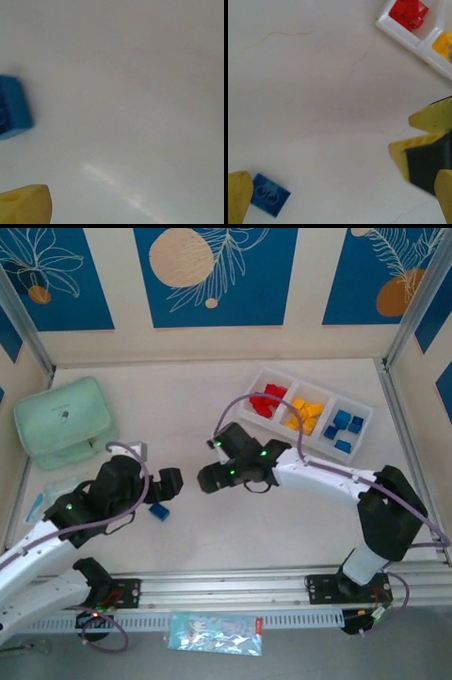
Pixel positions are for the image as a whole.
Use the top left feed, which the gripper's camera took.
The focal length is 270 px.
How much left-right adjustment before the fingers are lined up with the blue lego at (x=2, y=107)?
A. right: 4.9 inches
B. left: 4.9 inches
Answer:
B
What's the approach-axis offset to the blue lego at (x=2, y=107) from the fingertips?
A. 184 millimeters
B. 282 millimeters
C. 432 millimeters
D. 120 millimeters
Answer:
D
